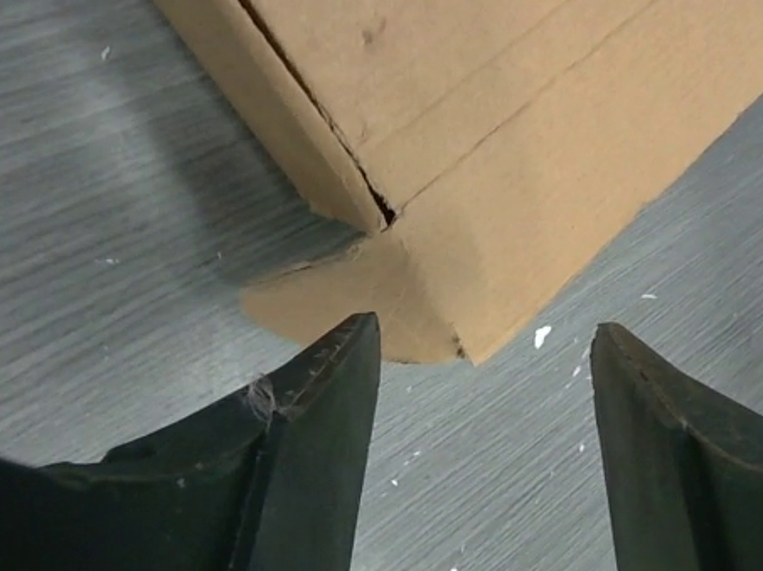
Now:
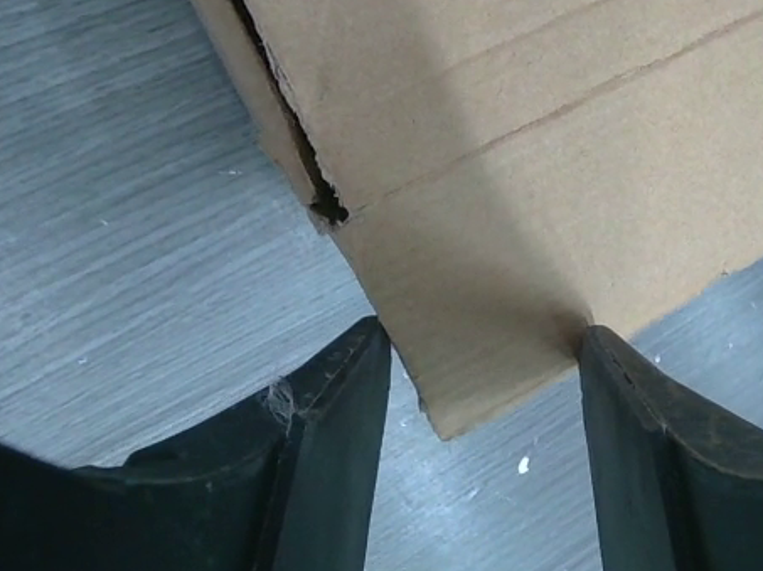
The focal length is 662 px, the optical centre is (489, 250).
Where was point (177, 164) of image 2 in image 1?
[49, 253]
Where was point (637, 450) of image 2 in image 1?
on the gripper
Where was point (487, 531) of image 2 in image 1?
out of view
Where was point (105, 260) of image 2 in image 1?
out of view
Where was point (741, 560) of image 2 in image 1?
on the gripper
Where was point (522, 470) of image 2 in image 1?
out of view
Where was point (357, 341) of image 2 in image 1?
on the gripper
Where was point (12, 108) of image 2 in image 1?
out of view
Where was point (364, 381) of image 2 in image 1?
on the gripper
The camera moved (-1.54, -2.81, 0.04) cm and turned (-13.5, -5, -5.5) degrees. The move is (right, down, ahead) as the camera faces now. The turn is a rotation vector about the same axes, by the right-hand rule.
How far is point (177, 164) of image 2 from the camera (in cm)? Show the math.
Match in image 1: (49, 253)
Lens distortion: small
With the camera's turn undone = (49, 253) rotated by (13.5, 5, 5.5) degrees = (124, 59)
Disparity in y = 59 − 164 = -105 px
Pixels from centre = 59 − 250 = -191 px
Depth = (focal length × move down − pixels from centre × move ahead) ÷ disparity = (662 × (-2.81) − (-191) × 0.04) ÷ (-105) = (-1860.22 − (-7.64)) ÷ (-105) = -1852.58 ÷ (-105) = 17.6 cm
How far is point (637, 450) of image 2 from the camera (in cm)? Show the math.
Match in image 1: it moves with the camera, so can't triangulate
Depth ≈ 8.9 cm
